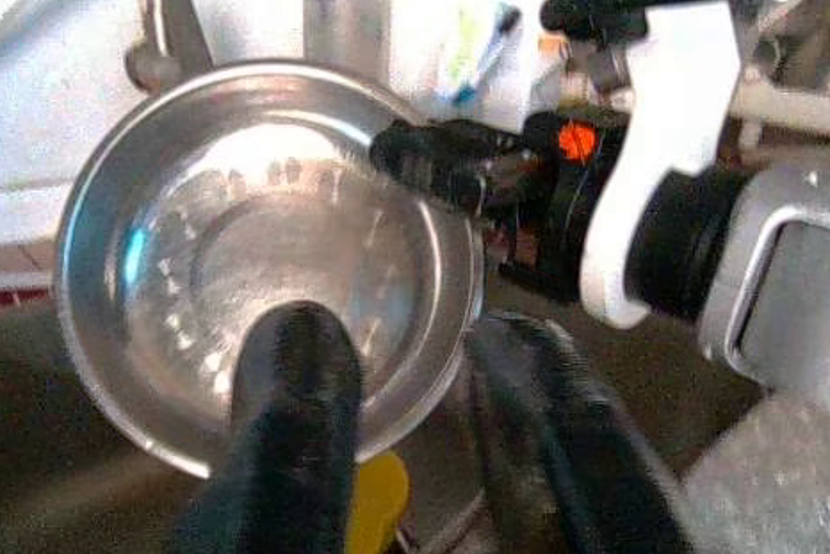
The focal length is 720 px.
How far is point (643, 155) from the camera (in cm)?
19.7
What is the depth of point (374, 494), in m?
0.430
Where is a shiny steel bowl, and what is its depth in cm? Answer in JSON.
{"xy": [230, 202], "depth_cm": 26.1}
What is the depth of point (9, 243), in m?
0.477
